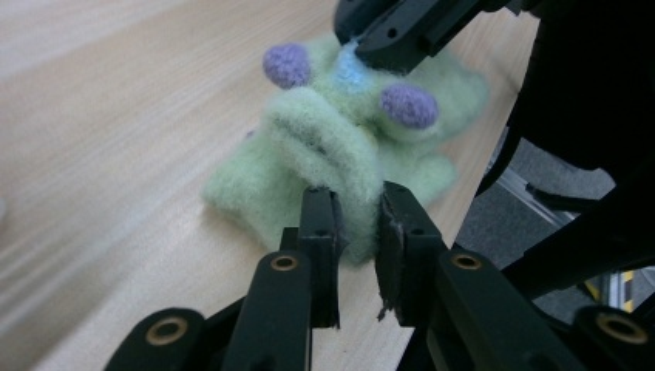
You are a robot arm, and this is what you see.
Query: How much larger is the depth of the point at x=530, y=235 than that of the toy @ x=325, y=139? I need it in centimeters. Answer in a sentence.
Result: Taking the toy @ x=325, y=139 as the reference, the point at x=530, y=235 is farther away by 101 centimetres.
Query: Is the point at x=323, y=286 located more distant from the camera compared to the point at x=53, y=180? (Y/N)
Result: N
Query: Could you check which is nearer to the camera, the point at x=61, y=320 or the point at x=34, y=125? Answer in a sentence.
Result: For the point at x=61, y=320 versus the point at x=34, y=125, closer to the camera is the point at x=61, y=320.
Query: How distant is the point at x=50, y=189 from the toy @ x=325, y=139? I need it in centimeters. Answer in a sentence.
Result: Going straight from the toy @ x=325, y=139 to the point at x=50, y=189 covers 10 centimetres.
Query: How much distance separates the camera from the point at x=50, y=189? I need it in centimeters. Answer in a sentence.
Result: The point at x=50, y=189 lies at roughly 12 centimetres from the camera.
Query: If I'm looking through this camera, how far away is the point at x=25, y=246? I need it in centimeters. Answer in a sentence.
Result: Relative to the camera, the point at x=25, y=246 sits at a depth of 11 centimetres.
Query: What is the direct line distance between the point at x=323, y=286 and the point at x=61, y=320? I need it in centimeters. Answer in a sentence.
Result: The straight-line distance between the point at x=323, y=286 and the point at x=61, y=320 is 9 centimetres.
